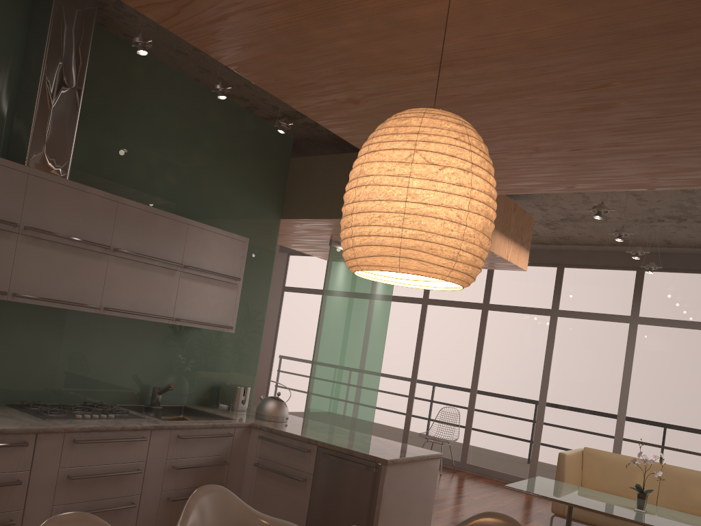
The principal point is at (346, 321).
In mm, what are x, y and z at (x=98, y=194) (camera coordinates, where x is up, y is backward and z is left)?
(771, -3676, 1507)

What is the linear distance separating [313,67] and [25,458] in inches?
96.2

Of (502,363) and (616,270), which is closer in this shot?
(616,270)

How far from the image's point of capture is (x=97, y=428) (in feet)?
11.3

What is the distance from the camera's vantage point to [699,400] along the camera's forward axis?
23.8ft

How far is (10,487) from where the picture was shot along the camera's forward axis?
3.10 metres

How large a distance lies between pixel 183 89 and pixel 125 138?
0.66m

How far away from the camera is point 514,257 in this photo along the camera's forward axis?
19.8 feet

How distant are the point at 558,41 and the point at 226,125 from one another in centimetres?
325

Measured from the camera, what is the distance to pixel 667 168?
3327 millimetres

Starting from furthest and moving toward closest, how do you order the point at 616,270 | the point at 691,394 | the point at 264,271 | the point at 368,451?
the point at 616,270
the point at 691,394
the point at 264,271
the point at 368,451

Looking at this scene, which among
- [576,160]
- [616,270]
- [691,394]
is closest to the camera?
[576,160]

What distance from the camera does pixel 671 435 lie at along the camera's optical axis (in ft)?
24.2

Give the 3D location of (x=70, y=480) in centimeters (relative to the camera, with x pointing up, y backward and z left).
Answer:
(-88, -336, 154)

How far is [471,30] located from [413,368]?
7.55 meters

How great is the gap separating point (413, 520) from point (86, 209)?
2901 millimetres

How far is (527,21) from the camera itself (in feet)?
7.02

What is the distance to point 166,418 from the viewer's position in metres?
4.67

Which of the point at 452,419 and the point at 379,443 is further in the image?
the point at 452,419

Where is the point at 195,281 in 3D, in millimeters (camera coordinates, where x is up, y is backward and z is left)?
(291, -4335, 1081)

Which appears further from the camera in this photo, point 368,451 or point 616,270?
point 616,270

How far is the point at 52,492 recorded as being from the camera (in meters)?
3.29

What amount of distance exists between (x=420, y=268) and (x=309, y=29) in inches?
56.9
